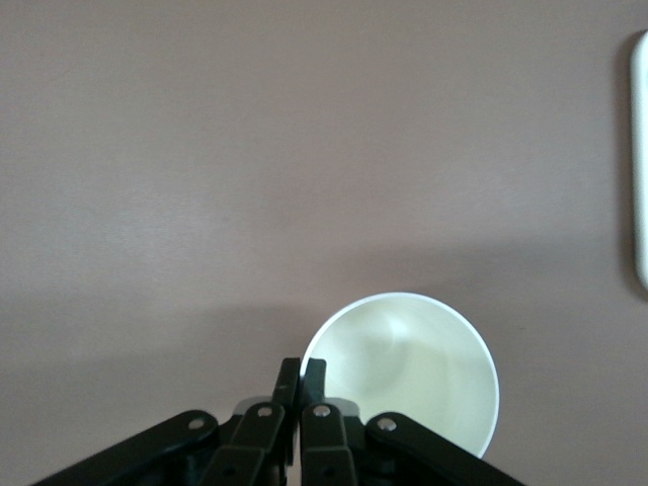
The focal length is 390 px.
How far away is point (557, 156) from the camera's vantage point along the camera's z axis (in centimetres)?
30.8

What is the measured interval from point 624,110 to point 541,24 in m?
0.10

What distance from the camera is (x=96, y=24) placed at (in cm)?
28.9

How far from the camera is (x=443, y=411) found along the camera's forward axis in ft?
0.64

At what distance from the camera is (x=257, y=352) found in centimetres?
29.4

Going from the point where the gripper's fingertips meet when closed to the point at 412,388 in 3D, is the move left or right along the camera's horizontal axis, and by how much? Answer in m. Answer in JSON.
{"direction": "right", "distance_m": 0.057}

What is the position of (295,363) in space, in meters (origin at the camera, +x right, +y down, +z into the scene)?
(-0.013, 0.046, 0.156)

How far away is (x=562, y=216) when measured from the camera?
1.010ft

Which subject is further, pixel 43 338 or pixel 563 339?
pixel 563 339

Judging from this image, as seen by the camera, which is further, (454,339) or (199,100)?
(199,100)

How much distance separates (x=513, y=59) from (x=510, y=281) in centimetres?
17.5

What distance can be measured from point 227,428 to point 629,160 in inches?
14.01

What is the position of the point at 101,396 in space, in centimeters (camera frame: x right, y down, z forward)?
(-16.7, 11.0, 28.8)

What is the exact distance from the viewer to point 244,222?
29.4cm

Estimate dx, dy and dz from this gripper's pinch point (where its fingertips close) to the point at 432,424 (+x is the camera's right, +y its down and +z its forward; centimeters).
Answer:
(6.4, 2.8, 3.4)

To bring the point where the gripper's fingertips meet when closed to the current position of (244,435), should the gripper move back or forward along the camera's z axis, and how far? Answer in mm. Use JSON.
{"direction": "back", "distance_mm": 60}

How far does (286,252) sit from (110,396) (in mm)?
168

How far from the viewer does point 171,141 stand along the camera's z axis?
0.29 m

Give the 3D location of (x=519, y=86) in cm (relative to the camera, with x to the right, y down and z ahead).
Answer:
(15.2, -12.7, 30.6)

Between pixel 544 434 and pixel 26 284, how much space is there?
1.346 feet

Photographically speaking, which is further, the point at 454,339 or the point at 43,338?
the point at 43,338

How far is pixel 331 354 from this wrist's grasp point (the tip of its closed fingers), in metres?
0.06

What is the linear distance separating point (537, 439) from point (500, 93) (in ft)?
0.90

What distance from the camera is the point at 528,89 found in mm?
307

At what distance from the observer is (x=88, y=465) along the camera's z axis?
0.308 ft
